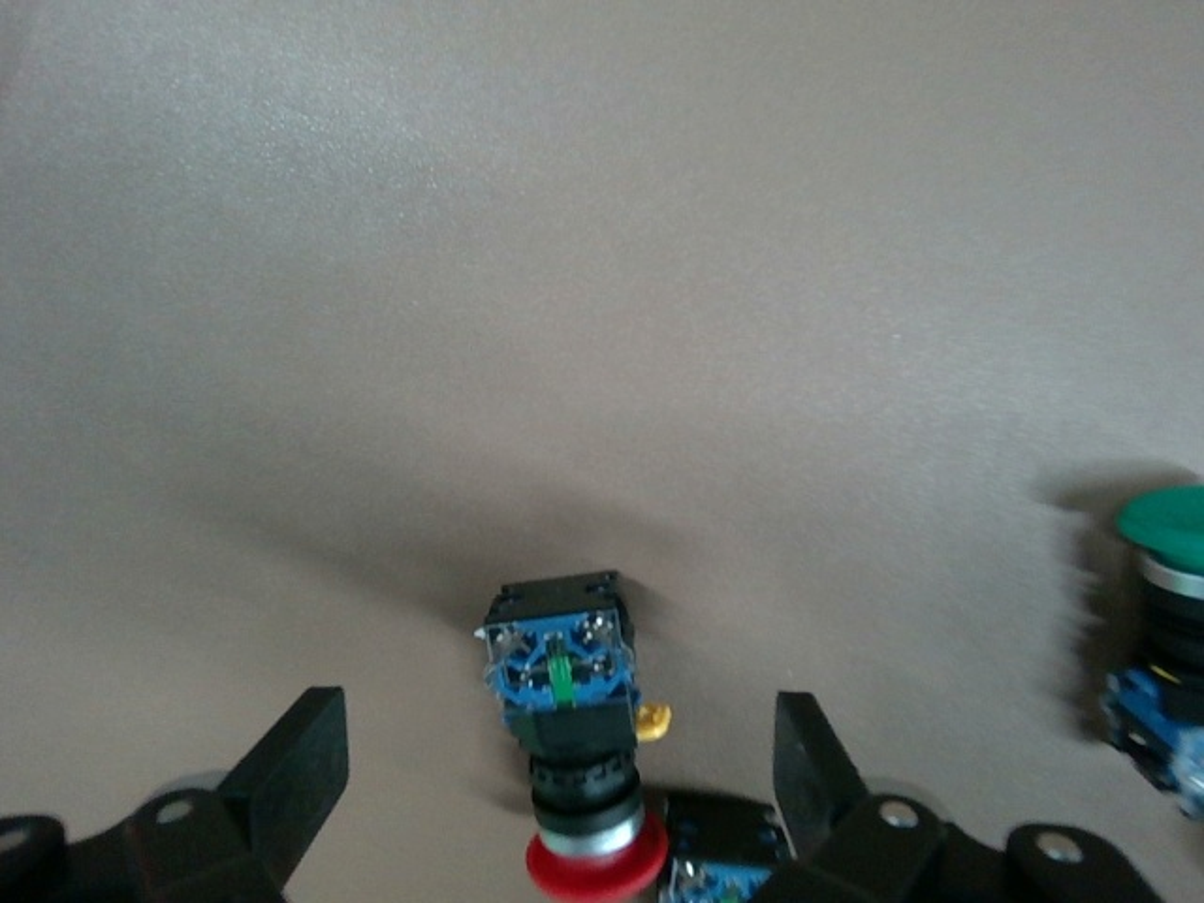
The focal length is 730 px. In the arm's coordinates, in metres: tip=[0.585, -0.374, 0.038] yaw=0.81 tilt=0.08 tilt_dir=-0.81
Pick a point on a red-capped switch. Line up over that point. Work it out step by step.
Red-capped switch: at (565, 727)
Spot straight below the gripper: (566, 702)
Error right in the picture: about 0.000 m
Error up in the picture: about -0.007 m
Picture right, in the arm's axes = (cos(yaw), sin(yaw)) = (cos(0.81), sin(0.81)) = (0.689, 0.724)
Picture up, in the arm's axes = (-sin(yaw), cos(yaw)) = (-0.724, 0.689)
Move = error right * picture right + error up * picture up = 0.000 * (0.689, 0.724) + (-0.007) * (-0.724, 0.689) = (0.005, -0.005) m
New position = tip + move = (0.585, -0.374) + (0.005, -0.005) = (0.590, -0.379) m
Distance to move = sqrt(0.005^2 + (-0.005)^2) = 0.007 m
Lined up already (within 0.02 m)? 0.007 < 0.02, so yes
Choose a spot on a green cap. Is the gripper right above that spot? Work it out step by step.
Green cap: at (1163, 529)
Spot straight below the gripper: (566, 702)
Error right in the picture: about 0.145 m
Error up in the picture: about 0.040 m
Picture right, in the arm's axes = (cos(yaw), sin(yaw)) = (cos(0.81), sin(0.81)) = (0.689, 0.724)
Picture up, in the arm's axes = (-sin(yaw), cos(yaw)) = (-0.724, 0.689)
Move = error right * picture right + error up * picture up = 0.145 * (0.689, 0.724) + 0.040 * (-0.724, 0.689) = (0.071, 0.133) m
New position = tip + move = (0.585, -0.374) + (0.071, 0.133) = (0.656, -0.241) m
Distance to move = sqrt(0.071^2 + 0.133^2) = 0.151 m
Lined up (within 0.02 m)? 0.151 >= 0.02, so no
